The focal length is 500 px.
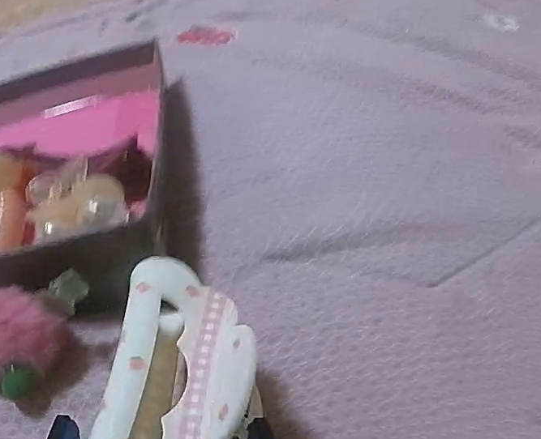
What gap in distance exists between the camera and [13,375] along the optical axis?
0.474 feet

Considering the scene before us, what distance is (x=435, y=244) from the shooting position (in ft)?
0.641

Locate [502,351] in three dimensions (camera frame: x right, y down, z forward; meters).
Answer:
(0.082, 0.041, 0.155)

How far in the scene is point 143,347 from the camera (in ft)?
0.379

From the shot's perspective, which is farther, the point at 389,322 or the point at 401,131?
the point at 401,131

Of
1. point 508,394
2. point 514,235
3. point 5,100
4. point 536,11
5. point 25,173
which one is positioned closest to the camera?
point 508,394

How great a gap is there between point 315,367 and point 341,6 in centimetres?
40.0

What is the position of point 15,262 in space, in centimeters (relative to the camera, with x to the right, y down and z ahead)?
(-9.1, 1.4, 16.2)

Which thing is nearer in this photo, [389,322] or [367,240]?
[389,322]

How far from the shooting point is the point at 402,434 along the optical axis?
0.137 m

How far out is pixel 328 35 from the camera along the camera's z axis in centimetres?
38.6

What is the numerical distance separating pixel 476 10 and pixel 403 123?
270 millimetres

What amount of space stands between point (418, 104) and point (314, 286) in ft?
0.516

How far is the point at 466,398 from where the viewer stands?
144 millimetres

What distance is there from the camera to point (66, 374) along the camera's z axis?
0.162 m

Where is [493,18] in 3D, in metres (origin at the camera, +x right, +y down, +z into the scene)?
(0.222, -0.199, 0.420)

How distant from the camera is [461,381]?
149 mm

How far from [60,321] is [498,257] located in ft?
0.557

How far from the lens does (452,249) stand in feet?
0.633

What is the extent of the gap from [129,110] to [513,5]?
0.423 meters

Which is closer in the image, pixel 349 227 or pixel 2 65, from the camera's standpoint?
pixel 349 227

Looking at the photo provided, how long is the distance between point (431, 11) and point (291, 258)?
0.355m

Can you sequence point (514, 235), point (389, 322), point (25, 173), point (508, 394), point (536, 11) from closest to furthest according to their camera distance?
1. point (508, 394)
2. point (389, 322)
3. point (514, 235)
4. point (25, 173)
5. point (536, 11)
